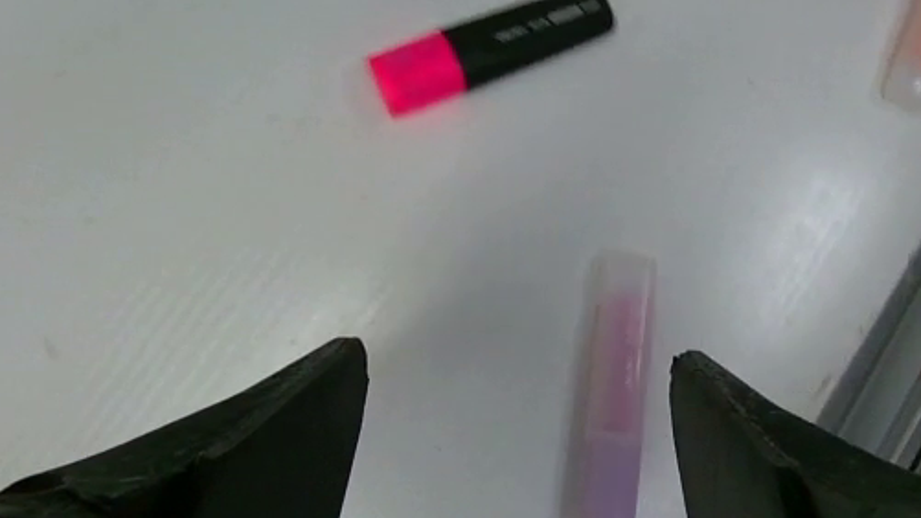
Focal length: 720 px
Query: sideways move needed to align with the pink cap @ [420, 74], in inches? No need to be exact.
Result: The sideways correction needed to align the end effector with the pink cap @ [420, 74] is 2 in left.
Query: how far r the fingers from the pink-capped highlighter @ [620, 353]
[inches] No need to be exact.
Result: Distance from the fingertips to the pink-capped highlighter @ [620, 353]: 6 in.
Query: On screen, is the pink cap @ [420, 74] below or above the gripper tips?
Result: In the image, the pink cap @ [420, 74] is above the gripper tips.
